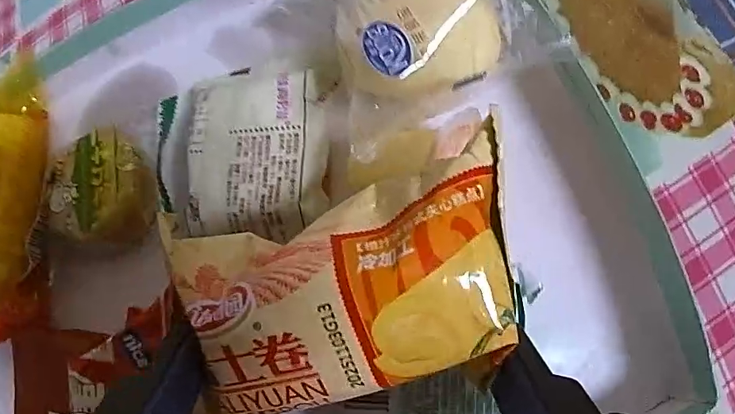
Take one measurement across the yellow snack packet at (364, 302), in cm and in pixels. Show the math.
Actual span ≈ 3.9 cm
Edge pixels: (335, 206), (390, 386)
Apparent span = sqrt((390 - 335)^2 + (386 - 206)^2) = 188 px
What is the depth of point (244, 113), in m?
0.174
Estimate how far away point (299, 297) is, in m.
0.096
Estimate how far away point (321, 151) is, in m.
0.166
